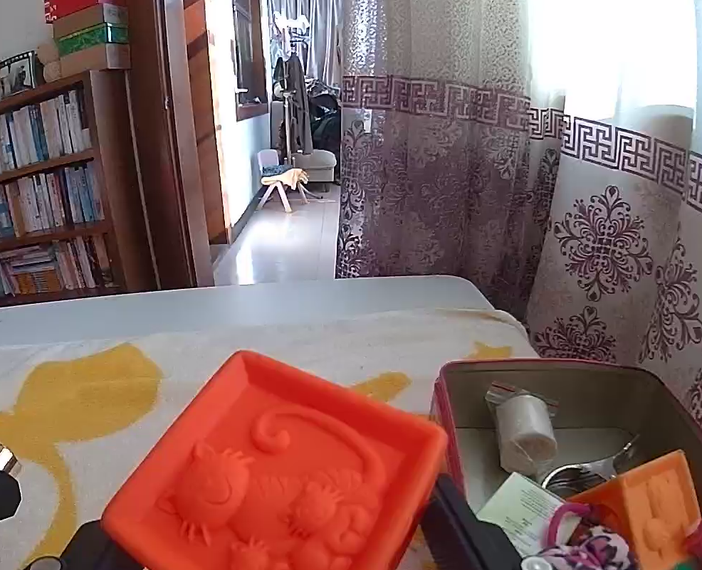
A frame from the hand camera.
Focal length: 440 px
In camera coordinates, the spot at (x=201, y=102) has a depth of 2.280 metres.
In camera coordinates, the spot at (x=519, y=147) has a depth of 0.521 metres.
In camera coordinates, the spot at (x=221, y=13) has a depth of 2.363 metres.
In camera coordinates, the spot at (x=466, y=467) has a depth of 0.257 metres.
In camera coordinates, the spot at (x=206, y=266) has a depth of 1.733 metres.
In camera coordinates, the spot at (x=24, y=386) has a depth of 0.321 metres.
